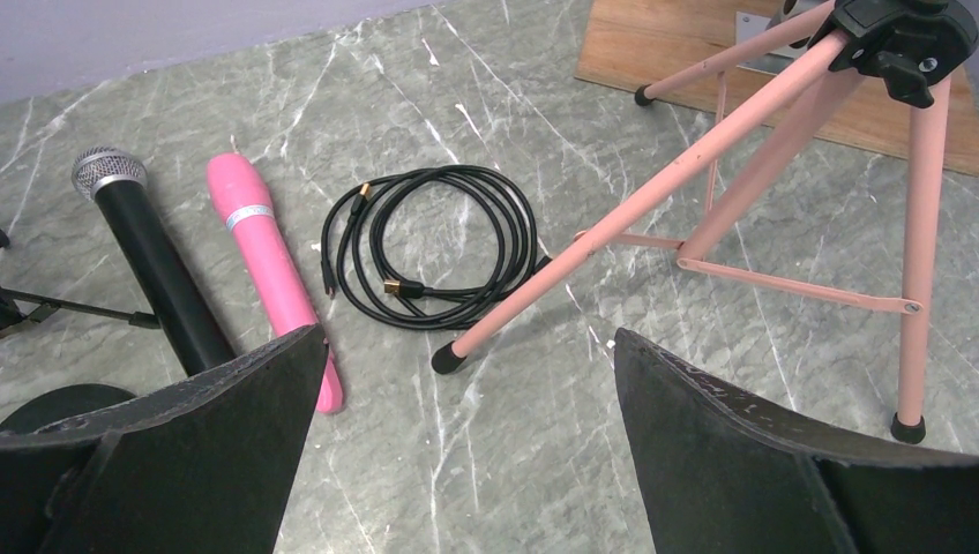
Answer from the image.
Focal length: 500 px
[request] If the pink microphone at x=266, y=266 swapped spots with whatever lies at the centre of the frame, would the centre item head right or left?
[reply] left
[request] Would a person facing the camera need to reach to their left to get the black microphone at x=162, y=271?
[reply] no
